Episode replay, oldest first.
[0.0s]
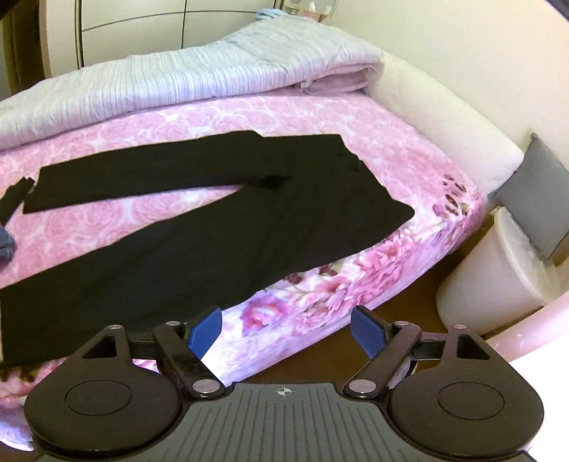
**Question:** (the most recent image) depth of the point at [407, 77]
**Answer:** 0.896 m

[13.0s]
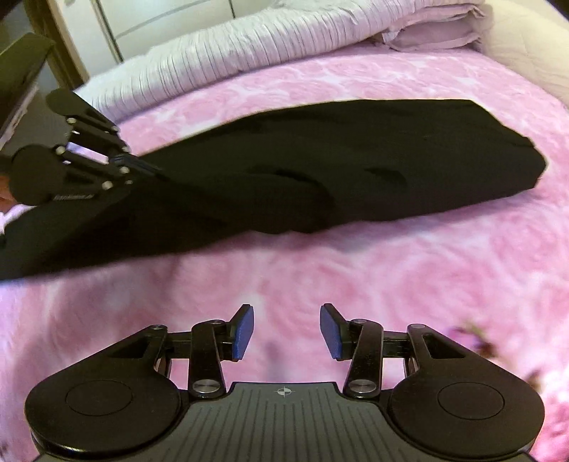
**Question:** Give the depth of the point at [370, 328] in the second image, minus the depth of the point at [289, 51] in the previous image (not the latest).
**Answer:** -0.752 m

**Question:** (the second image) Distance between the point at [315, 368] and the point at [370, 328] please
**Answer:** 0.093 m

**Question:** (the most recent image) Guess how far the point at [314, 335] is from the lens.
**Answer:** 0.176 m

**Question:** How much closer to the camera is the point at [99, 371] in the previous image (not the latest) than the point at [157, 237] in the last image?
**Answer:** 0.194 m

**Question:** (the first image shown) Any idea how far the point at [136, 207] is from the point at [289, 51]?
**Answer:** 0.823 m

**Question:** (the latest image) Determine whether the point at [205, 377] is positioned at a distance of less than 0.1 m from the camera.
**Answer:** yep

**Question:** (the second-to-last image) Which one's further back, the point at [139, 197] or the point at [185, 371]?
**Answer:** the point at [139, 197]

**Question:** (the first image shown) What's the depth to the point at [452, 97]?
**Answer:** 0.792 m

